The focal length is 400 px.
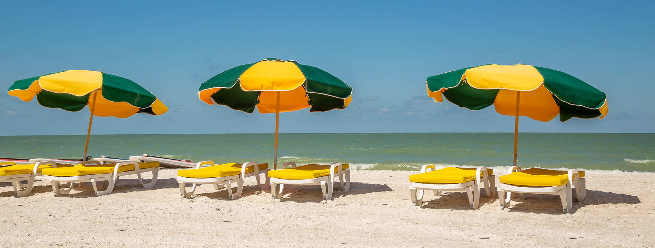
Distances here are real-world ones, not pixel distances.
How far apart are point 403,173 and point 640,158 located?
16.0 meters

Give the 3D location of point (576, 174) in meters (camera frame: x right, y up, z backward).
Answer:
(3.21, -0.65, -5.09)

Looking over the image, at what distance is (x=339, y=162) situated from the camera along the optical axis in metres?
5.98

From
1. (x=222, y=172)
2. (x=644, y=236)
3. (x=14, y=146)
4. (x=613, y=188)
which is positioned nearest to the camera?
(x=644, y=236)

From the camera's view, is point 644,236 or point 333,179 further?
point 333,179

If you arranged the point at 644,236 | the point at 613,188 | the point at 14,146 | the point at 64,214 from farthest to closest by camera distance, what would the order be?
the point at 14,146 → the point at 613,188 → the point at 64,214 → the point at 644,236

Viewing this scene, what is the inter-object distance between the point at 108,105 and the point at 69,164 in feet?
4.39

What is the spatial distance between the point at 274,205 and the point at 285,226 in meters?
1.26

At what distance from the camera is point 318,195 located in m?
6.03

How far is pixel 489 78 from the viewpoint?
4.64m

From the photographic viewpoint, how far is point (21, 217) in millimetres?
4426

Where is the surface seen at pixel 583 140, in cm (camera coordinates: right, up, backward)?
(2850, -179, -4412)

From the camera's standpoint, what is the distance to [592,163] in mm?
17078

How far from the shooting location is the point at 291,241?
3.43 metres

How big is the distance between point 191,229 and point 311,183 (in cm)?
179

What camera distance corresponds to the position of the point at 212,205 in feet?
17.1

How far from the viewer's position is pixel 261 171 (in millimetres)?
6336

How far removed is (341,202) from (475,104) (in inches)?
114

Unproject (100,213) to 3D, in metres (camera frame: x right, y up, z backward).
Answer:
(-2.68, -1.06, -4.68)

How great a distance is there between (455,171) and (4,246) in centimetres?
477

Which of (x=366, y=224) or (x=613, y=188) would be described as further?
(x=613, y=188)

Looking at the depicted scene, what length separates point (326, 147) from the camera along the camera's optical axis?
3222 cm
